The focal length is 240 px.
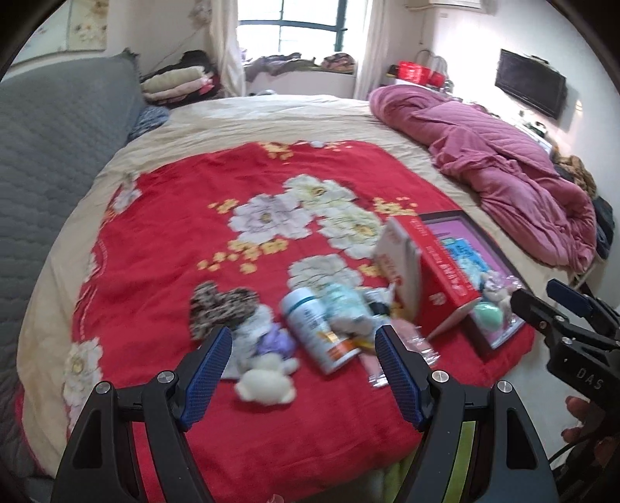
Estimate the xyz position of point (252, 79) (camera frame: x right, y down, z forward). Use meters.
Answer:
(-0.605, -2.091, 2.049)

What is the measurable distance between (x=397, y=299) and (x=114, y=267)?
1.635ft

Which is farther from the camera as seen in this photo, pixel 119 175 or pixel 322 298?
pixel 119 175

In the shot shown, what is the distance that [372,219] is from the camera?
18.69 inches

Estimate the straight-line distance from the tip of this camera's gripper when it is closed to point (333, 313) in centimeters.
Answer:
14.4

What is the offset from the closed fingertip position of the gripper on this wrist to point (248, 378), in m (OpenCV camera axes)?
(-0.060, 0.084, 0.096)

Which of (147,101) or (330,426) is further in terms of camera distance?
(147,101)

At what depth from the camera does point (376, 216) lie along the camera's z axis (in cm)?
48.8

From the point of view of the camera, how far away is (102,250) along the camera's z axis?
0.367 metres

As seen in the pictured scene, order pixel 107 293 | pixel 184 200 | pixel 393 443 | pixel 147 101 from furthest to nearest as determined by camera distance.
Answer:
1. pixel 147 101
2. pixel 184 200
3. pixel 107 293
4. pixel 393 443

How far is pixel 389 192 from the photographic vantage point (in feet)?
1.831

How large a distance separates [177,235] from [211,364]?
0.386 meters

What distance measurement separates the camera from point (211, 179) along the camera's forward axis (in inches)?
20.89

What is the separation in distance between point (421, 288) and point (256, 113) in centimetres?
118.6

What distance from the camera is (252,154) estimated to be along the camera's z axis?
59.2 centimetres

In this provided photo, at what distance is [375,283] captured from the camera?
0.361 metres

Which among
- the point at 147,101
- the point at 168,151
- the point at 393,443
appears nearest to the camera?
the point at 393,443

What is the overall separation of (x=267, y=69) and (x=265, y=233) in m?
2.703

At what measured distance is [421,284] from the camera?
297 millimetres

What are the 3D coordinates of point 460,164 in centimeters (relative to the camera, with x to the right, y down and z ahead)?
(50.6, -32.8, 61.2)

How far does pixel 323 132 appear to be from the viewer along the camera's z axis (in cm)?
85.2

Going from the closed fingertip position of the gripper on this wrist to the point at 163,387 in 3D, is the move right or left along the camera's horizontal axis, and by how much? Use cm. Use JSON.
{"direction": "left", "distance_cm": 5.0}

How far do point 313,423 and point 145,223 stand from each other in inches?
18.82

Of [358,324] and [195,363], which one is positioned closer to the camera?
[195,363]

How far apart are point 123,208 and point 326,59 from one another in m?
2.921

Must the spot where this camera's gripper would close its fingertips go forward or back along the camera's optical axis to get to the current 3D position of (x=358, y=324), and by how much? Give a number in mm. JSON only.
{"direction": "forward", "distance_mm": 134}

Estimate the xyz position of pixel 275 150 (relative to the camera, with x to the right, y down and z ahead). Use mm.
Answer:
(-87, -327, 626)
